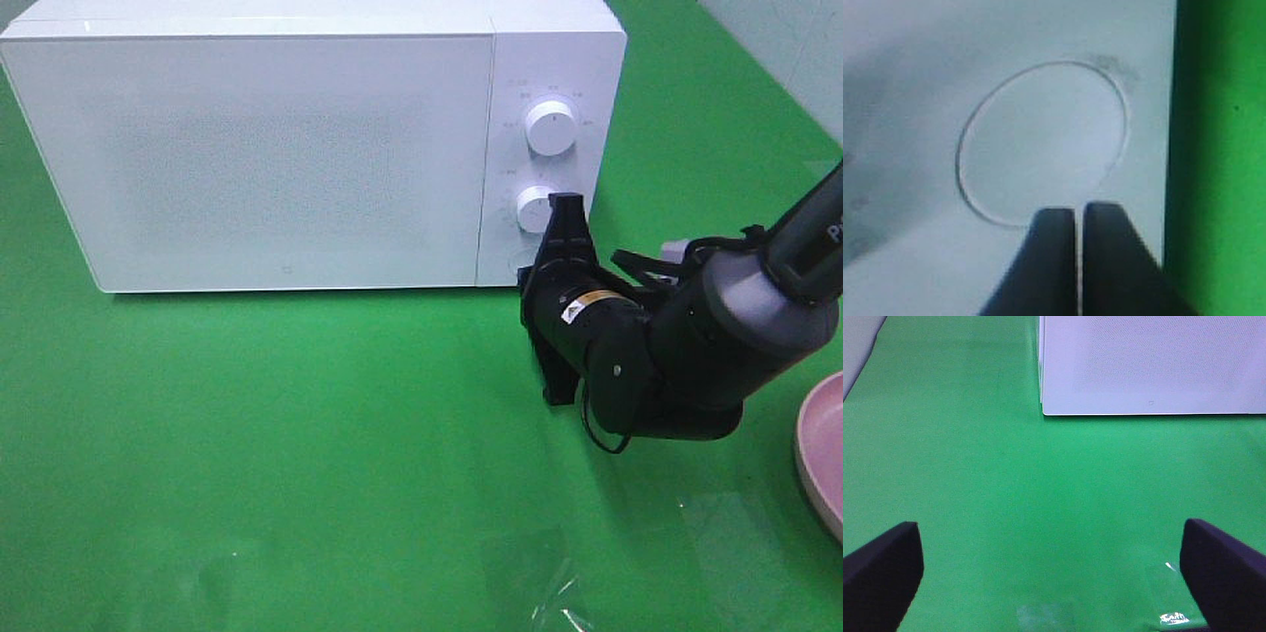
Q: What is the depth value of the point at x=1225, y=150? No need to be exact.
A: About 16 cm
Q: What's the range from the camera to the round button located at x=1040, y=142? No need to be exact.
A: About 14 cm
Q: Please report the distance between the lens and the point at x=1206, y=102. No need to be exact.
A: About 16 cm
Q: Check: the point at x=1004, y=63 nearer than 8 cm to camera? Write 1 for yes and 0 for no.
A: 0
Q: The point at x=1243, y=132 and the point at x=956, y=138: which one is nearer to the camera?
A: The point at x=956, y=138
Q: So how far away from us is the point at x=1155, y=144 in this picture? No need to be exact.
A: About 15 cm
Q: Give me the range from the camera to the point at x=1090, y=64. No need to be exact.
A: About 13 cm
Q: Tell me the distance between the point at x=1243, y=132 and the point at x=1090, y=64. No need to be exact.
A: About 4 cm
